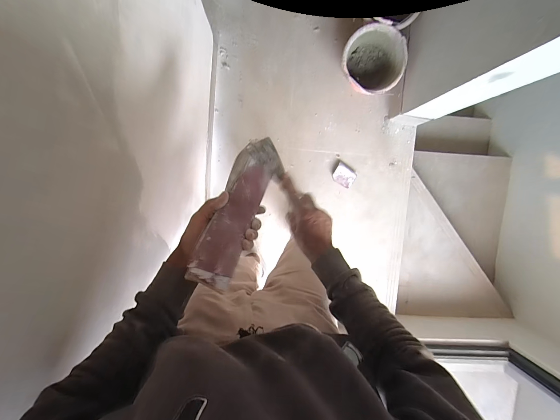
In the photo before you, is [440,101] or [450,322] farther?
[450,322]

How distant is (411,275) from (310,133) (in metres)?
0.977

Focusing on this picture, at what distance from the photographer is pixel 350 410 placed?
0.203 meters

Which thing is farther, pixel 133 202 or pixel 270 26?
pixel 270 26

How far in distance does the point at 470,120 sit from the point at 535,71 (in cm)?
109.5

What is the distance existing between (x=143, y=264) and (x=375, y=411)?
0.477 m

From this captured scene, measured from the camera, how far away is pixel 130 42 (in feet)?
1.366

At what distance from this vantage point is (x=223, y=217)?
0.383 meters

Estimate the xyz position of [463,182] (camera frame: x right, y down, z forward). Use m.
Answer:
(1.140, -0.171, 1.573)

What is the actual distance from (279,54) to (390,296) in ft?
4.026

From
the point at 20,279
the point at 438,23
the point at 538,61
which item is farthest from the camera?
the point at 438,23

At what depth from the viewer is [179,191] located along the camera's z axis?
72.6cm

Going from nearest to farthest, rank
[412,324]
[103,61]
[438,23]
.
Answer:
[103,61]
[438,23]
[412,324]

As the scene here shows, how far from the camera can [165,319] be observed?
0.346 metres

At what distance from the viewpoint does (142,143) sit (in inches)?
18.96

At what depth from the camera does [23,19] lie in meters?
0.244

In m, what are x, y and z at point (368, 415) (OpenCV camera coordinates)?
(0.071, 0.163, 0.201)

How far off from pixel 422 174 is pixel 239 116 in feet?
3.766

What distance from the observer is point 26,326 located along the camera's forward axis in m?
0.270

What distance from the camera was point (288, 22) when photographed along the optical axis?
1052 mm

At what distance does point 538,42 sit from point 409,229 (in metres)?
0.980

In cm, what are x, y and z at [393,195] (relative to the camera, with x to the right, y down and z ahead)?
(53.5, -6.8, 118.7)

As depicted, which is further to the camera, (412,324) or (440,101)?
(412,324)
